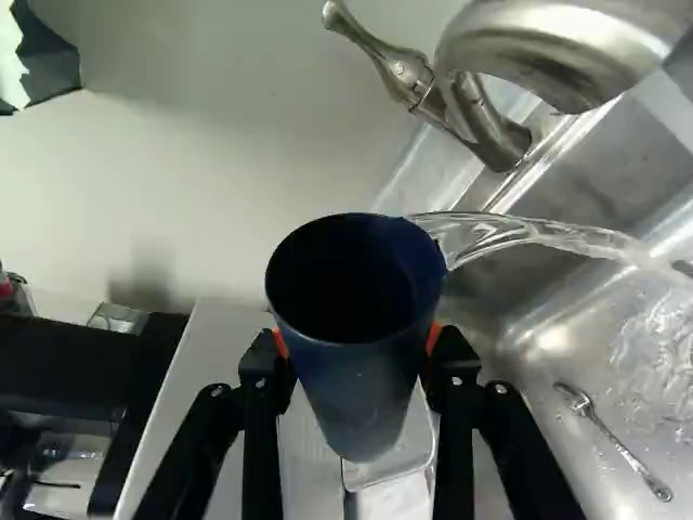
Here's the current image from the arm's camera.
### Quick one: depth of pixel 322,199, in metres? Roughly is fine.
0.46 m.

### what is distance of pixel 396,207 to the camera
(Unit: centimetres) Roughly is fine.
46 cm.

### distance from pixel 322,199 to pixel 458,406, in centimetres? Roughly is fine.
41 cm.

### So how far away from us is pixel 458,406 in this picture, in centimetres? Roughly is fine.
11 cm.

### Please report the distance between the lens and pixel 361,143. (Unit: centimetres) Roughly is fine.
40 cm.

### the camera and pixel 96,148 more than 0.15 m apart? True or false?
True.

